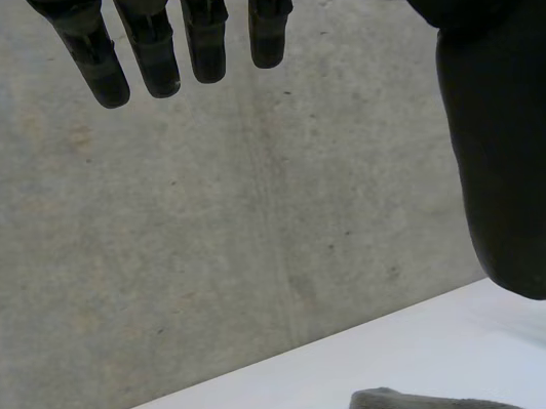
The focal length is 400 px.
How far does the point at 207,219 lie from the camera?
2.100 feet

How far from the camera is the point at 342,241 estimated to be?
2.330 ft

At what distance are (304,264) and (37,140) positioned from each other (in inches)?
17.52

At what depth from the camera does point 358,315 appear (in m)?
0.723

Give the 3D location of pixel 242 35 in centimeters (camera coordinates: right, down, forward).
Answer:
(-4.8, -27.0, 64.7)

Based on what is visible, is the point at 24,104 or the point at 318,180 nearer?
the point at 24,104

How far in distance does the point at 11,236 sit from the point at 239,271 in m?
0.328

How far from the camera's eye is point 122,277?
60.5cm

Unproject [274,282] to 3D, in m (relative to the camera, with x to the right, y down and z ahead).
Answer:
(0.003, 0.131, 0.675)

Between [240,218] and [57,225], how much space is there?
265 mm

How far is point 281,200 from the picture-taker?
2.216 feet

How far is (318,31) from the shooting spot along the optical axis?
0.687 meters

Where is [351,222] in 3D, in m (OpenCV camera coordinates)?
(0.140, 0.033, 0.715)

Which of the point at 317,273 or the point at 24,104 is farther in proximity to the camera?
the point at 317,273

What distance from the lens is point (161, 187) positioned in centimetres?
61.9

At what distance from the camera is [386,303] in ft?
2.427

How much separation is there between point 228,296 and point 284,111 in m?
0.319

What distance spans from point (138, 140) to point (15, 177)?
17.0 centimetres

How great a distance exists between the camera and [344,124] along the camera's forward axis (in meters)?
0.705

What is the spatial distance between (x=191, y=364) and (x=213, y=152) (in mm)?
339
